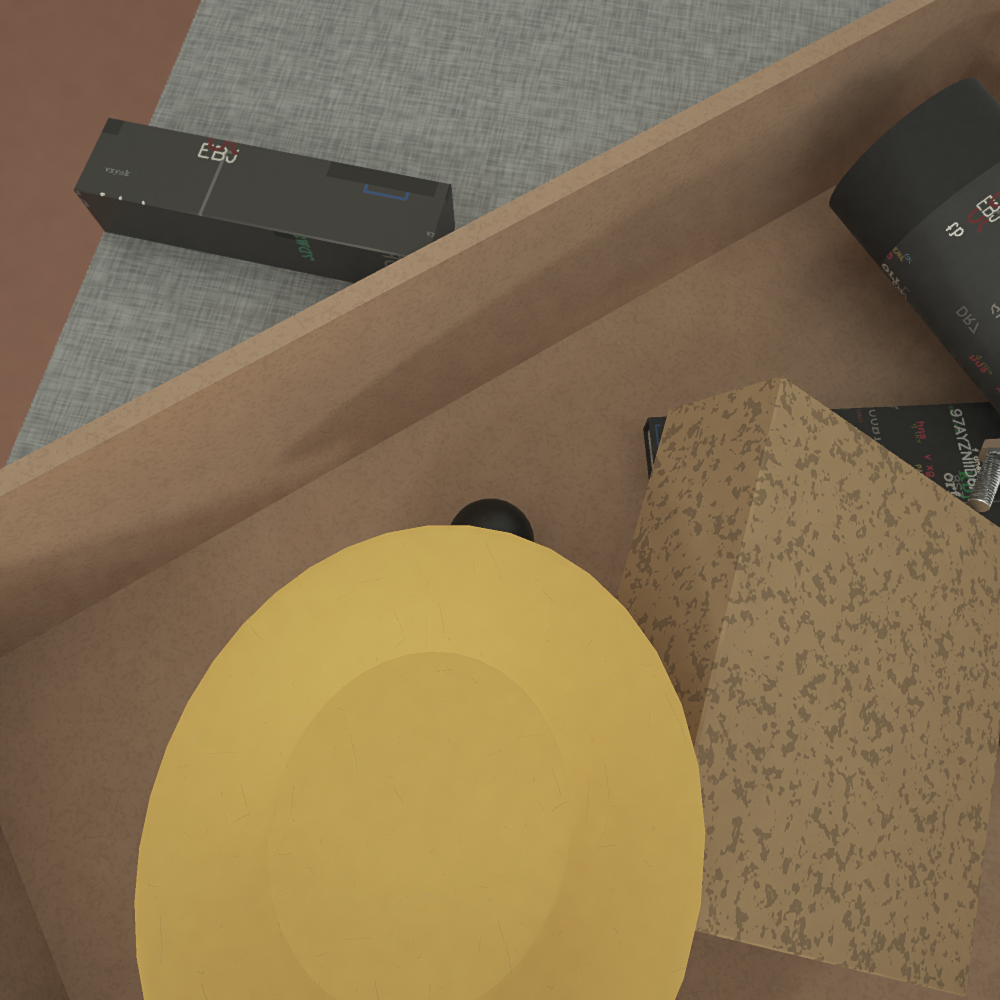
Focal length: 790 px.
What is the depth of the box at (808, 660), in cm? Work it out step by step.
Physical size ≈ 16.6 cm
Edges: (771, 949), (840, 417)
Apparent size = √((840 - 771)² + (949 - 417)²) = 536 px
Depth = focal length · physical size / apparent size = 790 · 16.6 / 536 = 24.5 cm
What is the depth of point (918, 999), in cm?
32.0
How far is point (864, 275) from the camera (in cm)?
42.5
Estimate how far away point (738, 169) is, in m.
0.36
